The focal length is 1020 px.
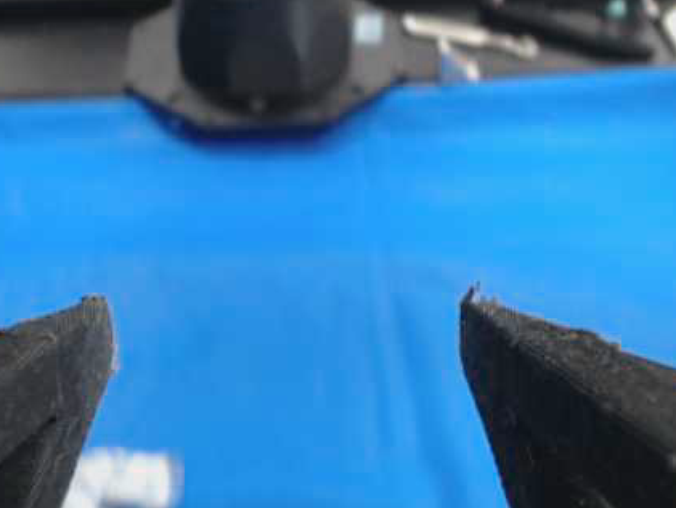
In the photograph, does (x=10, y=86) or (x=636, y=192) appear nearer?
(x=636, y=192)

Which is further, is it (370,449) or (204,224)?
(204,224)

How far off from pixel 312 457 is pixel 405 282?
139mm

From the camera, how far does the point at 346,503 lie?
1.548ft

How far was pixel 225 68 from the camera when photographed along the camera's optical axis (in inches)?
27.31

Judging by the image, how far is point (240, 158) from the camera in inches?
26.84

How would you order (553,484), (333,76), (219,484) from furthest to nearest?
(333,76) → (219,484) → (553,484)

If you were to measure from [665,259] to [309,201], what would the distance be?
216mm

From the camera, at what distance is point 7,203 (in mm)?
645

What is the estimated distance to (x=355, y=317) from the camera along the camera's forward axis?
56.8cm

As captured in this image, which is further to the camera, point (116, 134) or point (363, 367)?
point (116, 134)

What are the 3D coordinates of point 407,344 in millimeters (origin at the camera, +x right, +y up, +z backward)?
(37, -49, -553)

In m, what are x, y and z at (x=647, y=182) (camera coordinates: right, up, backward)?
(0.197, 0.045, -0.668)

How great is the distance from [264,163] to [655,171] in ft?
0.834

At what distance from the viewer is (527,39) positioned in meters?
0.833

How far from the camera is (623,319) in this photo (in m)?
0.572

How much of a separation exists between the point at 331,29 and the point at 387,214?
5.78 inches

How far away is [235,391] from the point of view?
0.524m

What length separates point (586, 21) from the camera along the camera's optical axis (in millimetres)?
849

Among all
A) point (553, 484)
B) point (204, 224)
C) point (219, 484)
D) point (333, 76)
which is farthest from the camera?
point (333, 76)

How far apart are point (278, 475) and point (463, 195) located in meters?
0.247

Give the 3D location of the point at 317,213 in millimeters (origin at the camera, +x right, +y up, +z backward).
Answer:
(-13, 26, -640)

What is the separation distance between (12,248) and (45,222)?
0.097 feet
